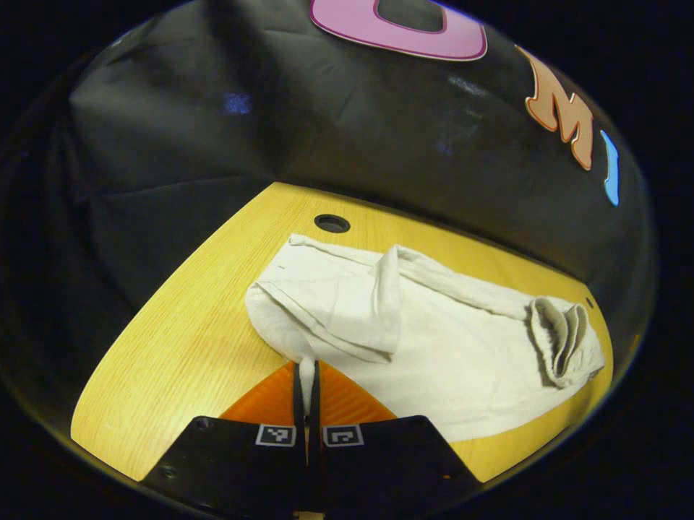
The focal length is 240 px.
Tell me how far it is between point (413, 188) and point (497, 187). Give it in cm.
18.4 centimeters
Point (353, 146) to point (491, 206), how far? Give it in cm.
31.3 centimeters
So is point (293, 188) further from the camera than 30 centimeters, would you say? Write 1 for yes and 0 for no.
1
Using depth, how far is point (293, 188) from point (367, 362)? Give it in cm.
38.1 centimeters
